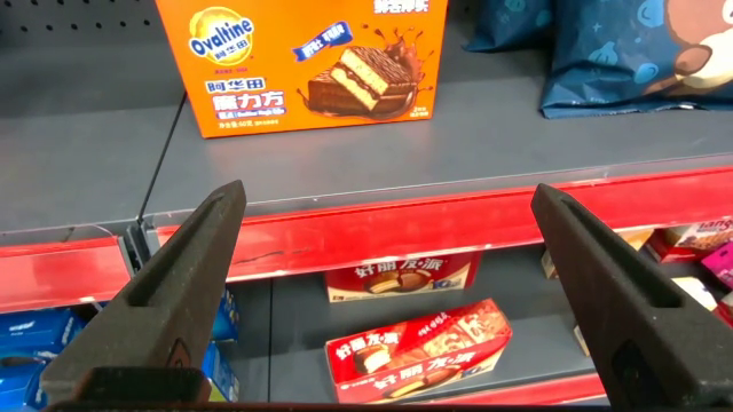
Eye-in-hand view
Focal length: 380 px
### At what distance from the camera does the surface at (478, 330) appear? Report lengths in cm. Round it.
50

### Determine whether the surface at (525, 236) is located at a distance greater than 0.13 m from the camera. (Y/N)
Y

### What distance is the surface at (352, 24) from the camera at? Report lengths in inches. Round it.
10

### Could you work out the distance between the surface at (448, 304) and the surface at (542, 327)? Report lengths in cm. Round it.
16

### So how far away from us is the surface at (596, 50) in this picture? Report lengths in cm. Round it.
28

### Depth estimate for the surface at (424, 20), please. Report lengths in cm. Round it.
26

